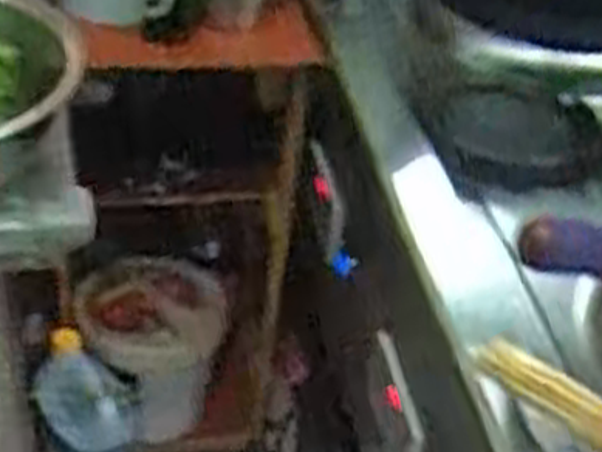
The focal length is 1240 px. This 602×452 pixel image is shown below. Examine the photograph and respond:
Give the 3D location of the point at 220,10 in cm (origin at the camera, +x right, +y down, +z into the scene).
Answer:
(-10.1, -27.1, 155.8)

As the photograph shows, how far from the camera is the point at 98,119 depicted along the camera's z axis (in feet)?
5.514

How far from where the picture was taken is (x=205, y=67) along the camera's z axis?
62.48 inches

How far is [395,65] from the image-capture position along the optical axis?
1.599 meters

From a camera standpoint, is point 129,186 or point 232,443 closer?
point 129,186

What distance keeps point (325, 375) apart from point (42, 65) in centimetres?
85.8

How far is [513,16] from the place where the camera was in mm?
1499

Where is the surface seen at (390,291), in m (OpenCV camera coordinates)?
(0.130, 0.096, 1.800)

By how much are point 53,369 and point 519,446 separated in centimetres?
88.5

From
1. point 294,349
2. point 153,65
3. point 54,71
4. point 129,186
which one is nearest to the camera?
point 54,71

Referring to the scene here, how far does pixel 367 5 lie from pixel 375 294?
0.484 metres

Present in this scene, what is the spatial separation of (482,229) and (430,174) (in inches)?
5.43

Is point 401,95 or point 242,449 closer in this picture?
point 401,95

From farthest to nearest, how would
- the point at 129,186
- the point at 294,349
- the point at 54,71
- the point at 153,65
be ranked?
the point at 294,349 > the point at 129,186 > the point at 153,65 > the point at 54,71

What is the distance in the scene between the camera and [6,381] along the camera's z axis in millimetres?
1635

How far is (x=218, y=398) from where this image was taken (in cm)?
191.3

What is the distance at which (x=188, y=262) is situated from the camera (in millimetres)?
1879

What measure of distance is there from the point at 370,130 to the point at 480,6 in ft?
0.741

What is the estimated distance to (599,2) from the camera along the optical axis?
1502 millimetres

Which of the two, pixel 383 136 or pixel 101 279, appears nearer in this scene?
pixel 383 136

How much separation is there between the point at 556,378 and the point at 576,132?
0.484m

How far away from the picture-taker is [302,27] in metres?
1.661

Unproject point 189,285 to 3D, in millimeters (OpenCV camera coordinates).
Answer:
(-172, 92, 1898)
